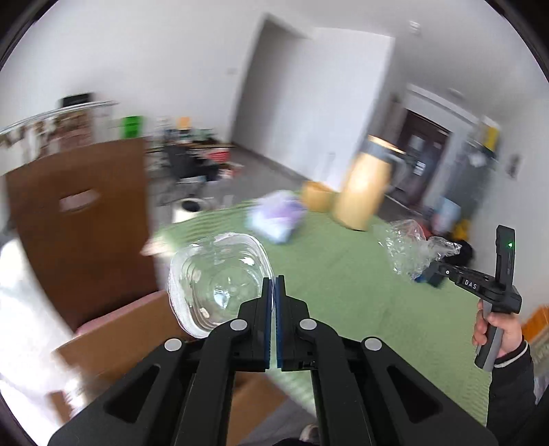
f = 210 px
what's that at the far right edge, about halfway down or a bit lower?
a hand holding a black device
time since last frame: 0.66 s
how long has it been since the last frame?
it's been 0.66 s since the last frame.
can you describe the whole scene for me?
it's a blurry indoor view with a long green surface running through the middle, scattered with various items, and brown and white shapes on the left. a black gripper with a clear, crinkly plastic-looking thing by its tip is in the foreground. on the right, a hand holds a similar black device with another clear, crinkly thing near it.
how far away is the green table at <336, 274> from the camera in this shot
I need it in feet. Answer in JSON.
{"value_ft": 1.5}
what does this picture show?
a black gripper reaches out over a cluttered room with a green surface, while a hand on the right holds another similar device.
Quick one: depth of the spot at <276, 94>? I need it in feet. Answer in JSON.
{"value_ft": 10.6}
